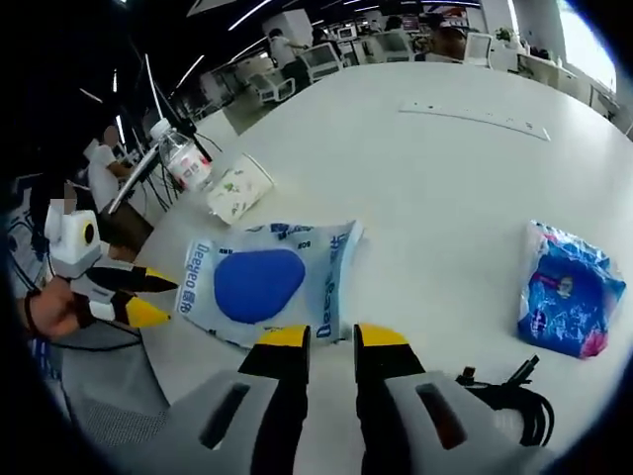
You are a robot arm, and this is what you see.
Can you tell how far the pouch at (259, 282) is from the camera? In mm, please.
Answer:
about 179 mm
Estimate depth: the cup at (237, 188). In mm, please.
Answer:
about 230 mm
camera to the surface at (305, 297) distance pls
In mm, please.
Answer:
about 158 mm
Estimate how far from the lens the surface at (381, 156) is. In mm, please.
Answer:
about 246 mm
